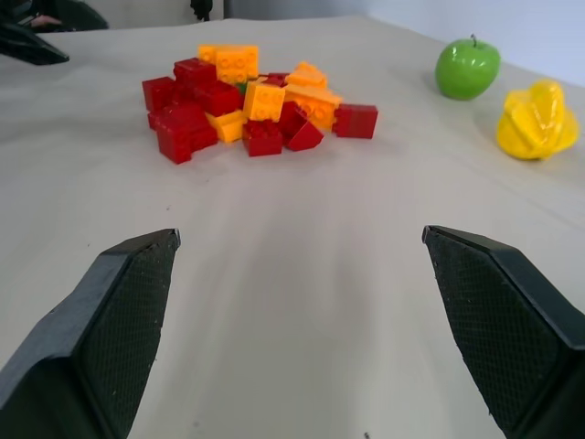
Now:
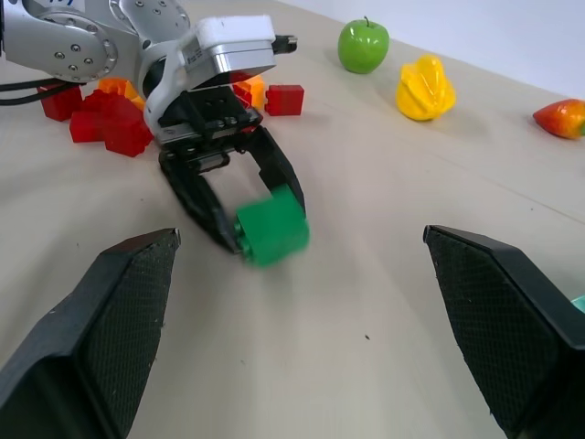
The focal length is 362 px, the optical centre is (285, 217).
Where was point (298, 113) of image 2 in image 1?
[369, 137]
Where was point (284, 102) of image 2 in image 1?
[354, 123]
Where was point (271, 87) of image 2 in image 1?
[341, 105]
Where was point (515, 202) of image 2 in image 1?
out of view
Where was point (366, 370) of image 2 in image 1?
out of view
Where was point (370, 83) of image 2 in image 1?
[469, 112]
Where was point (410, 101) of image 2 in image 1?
[513, 135]
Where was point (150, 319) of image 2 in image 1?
on the gripper
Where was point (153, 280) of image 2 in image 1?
on the gripper
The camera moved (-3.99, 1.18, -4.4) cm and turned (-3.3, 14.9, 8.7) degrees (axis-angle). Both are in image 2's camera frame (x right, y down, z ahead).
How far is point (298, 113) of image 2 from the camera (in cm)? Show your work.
Same point in image 1: (369, 137)
Lens distortion: small
Corrected for the turn = (369, 137) rotated by (3.3, -14.9, -8.7) degrees = (260, 112)
Shift in x = 260 - 298 = -38 px
Pixels from centre = 260 - 285 = -25 px
Depth = (focal length · move right - pixels from centre · move ahead) / shift = (362 · (-3.99) - (-25) · (-4.4)) / (-38) = (-1444.38 - 110) / (-38) = -1554.38 / (-38) = 40.9 cm
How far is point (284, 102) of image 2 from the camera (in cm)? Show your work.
Same point in image 1: (354, 123)
Lens distortion: small
Corrected for the turn = (354, 123) rotated by (3.3, -14.9, -8.7) degrees = (243, 99)
Shift in x = 243 - 284 = -41 px
Pixels from centre = 243 - 285 = -42 px
Depth = (focal length · move right - pixels from centre · move ahead) / shift = (362 · (-3.99) - (-42) · (-4.4)) / (-41) = (-1444.38 - 184.8) / (-41) = -1629.18 / (-41) = 39.7 cm
